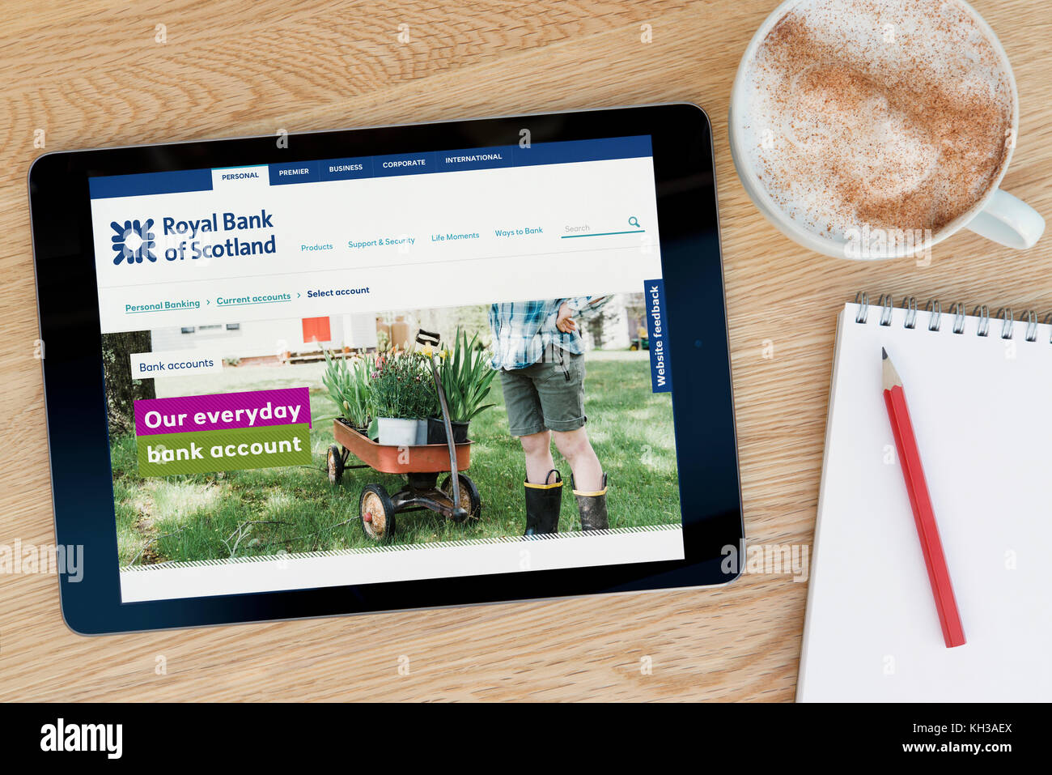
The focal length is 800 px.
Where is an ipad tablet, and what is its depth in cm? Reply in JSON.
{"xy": [350, 347], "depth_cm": 28.4}
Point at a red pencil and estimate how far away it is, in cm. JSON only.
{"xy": [921, 505], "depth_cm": 28.1}
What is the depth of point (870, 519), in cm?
28.7
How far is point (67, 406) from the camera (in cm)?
28.6
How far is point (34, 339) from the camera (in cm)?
29.2
